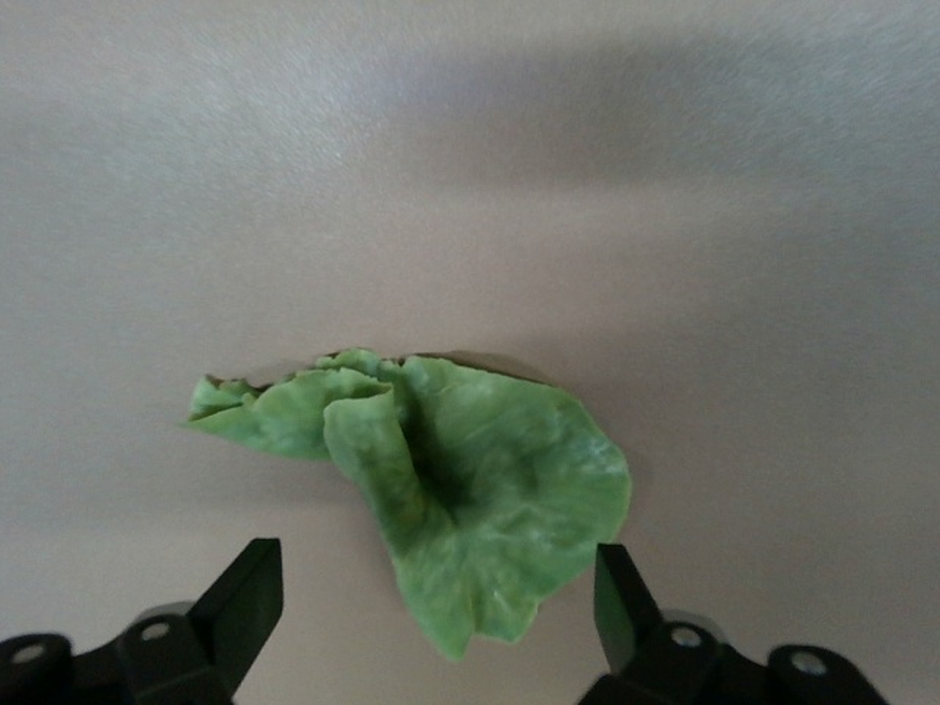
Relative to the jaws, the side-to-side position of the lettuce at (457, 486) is 0.005 metres right.
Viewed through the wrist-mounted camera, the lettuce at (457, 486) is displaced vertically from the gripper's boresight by 0.018 metres up.
